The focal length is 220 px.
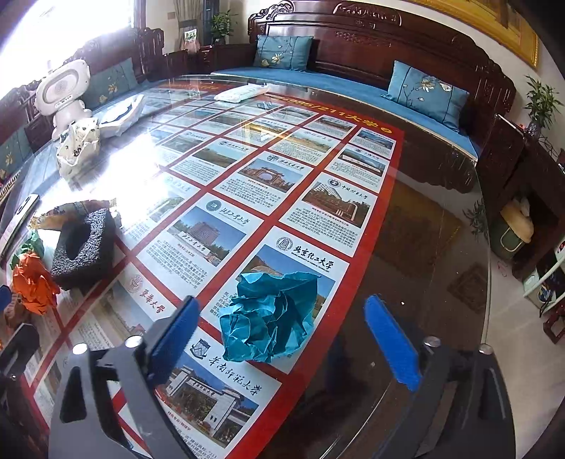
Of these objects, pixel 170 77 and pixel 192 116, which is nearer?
pixel 192 116

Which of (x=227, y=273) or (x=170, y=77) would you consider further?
(x=170, y=77)

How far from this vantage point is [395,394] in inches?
4.01

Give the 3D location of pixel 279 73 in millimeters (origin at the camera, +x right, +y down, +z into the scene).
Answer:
(-13, -1058, 1111)

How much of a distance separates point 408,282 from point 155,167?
314 mm

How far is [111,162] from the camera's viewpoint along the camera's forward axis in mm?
259

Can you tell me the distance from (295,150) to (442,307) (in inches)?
9.94

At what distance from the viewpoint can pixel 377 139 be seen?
1.082 feet

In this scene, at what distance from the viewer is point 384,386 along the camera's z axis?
107 mm

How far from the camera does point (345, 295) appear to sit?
15.0 cm

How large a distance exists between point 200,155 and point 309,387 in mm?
279

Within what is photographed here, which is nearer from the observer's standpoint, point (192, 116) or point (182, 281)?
point (182, 281)

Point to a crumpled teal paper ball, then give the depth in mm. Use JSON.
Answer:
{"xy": [268, 318], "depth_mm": 101}

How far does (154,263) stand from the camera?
0.16 m

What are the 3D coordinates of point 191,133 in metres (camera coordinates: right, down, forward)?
(-0.146, -0.169, 0.305)

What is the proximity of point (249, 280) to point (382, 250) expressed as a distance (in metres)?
0.13

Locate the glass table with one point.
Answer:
[424, 247]

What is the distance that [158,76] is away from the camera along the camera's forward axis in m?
1.18

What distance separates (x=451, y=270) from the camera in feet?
0.55
